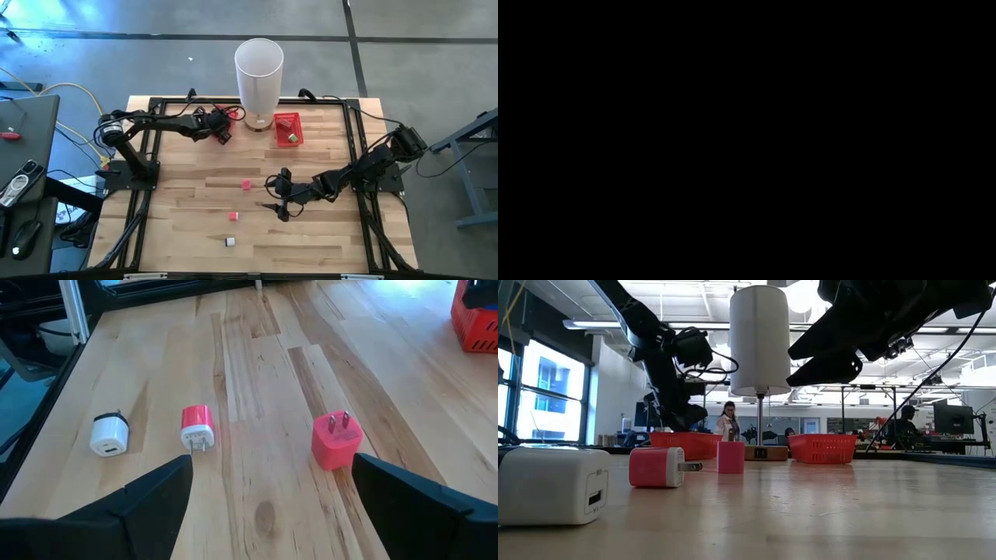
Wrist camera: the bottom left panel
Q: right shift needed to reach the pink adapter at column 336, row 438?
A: Yes.
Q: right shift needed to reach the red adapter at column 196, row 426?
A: No.
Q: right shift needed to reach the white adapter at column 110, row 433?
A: No.
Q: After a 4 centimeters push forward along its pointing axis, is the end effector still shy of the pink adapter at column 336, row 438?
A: Yes.
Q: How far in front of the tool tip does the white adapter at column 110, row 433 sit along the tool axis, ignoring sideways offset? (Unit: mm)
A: It's 131 millimeters.
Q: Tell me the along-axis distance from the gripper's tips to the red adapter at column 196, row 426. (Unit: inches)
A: Around 4.9 inches to go.
